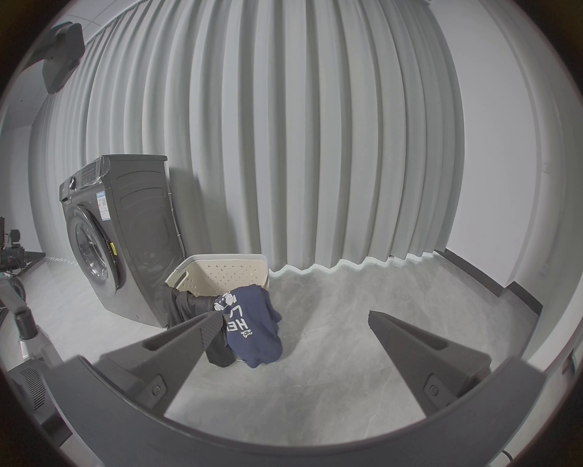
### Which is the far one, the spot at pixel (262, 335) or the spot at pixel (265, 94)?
the spot at pixel (265, 94)

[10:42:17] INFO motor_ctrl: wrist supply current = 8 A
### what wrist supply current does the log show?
8 A

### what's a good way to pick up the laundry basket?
grip it by the rim

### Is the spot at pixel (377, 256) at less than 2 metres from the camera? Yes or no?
yes

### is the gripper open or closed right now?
the gripper is open, with its two jaws spread apart.

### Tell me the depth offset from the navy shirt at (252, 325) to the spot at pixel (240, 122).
0.310 metres

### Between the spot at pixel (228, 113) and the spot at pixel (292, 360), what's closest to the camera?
the spot at pixel (292, 360)

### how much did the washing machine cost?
i can't tell the price of the washing machine from a photo.

